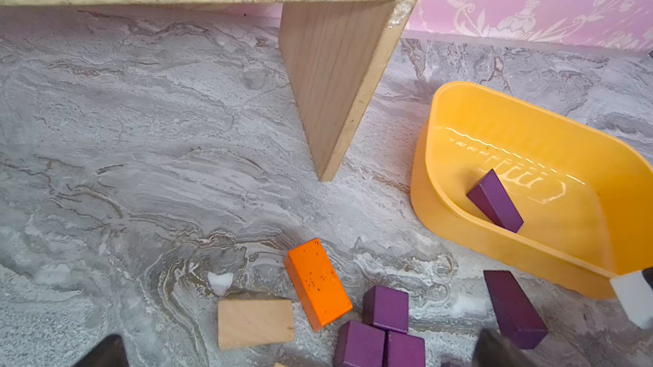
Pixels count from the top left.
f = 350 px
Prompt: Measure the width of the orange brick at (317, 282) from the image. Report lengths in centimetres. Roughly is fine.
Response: 3 cm

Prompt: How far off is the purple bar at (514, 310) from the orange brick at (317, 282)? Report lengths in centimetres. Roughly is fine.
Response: 18 cm

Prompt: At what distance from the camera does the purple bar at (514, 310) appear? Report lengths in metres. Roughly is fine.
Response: 0.31 m

